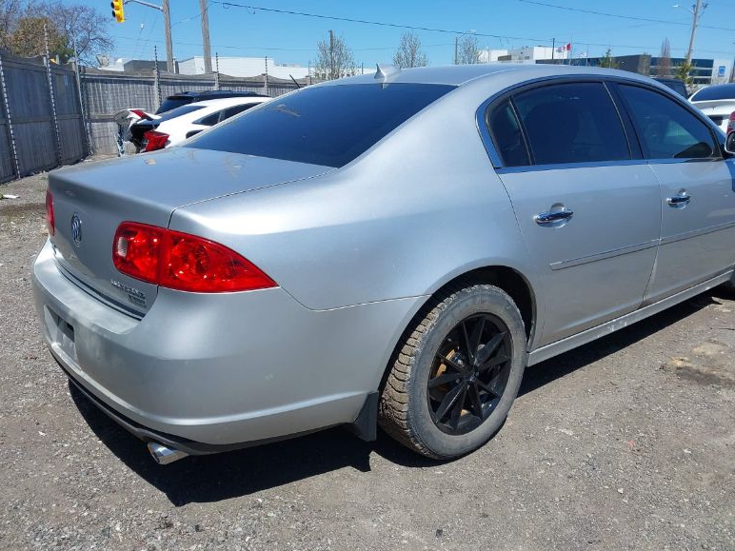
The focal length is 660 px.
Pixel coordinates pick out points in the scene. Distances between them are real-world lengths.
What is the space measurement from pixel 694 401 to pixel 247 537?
246 centimetres

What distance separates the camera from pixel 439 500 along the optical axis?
8.70 ft

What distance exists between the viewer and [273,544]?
7.77 ft

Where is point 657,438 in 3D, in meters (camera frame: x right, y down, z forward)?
(1.38, 0.77, 3.13)

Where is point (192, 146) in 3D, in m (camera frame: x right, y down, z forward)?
(-0.88, -0.66, 3.38)

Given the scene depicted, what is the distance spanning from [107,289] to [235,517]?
3.24 feet

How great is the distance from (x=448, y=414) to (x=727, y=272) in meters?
2.92

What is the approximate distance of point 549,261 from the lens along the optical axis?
3.02 metres

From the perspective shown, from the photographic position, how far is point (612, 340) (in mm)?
4373

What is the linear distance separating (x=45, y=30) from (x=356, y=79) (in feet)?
45.3

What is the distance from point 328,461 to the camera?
2942 mm

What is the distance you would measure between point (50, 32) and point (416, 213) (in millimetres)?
43550

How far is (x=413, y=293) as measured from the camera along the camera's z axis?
2.49m

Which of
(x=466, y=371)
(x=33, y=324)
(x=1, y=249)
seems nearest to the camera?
(x=466, y=371)

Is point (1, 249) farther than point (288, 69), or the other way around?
point (288, 69)

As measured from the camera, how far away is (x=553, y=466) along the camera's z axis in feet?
9.48

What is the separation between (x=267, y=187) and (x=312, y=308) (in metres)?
0.46

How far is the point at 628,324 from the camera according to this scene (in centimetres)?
375

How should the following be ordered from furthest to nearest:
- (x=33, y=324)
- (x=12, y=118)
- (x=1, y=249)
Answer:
(x=12, y=118)
(x=1, y=249)
(x=33, y=324)

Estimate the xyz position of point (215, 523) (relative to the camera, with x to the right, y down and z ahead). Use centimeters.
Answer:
(-57, 93, 248)

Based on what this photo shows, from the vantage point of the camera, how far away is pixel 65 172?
2933 mm

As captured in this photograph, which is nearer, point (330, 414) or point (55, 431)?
point (330, 414)

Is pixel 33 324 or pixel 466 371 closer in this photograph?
pixel 466 371
